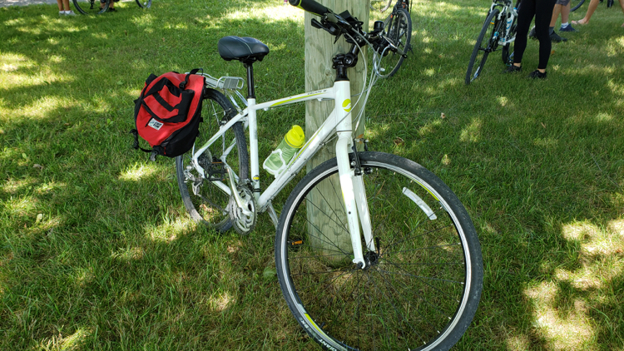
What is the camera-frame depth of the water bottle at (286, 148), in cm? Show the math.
Edge pixels: (302, 128), (267, 172)
True span parallel to the image plane ≈ 33.1 cm
Span in pixels = √((302 − 267)² + (172 − 128)²) = 56 px
Focal length ≈ 340 px
Distance = focal length × true span ÷ span in pixels = 340 × 33.1 ÷ 56 = 201.0 cm
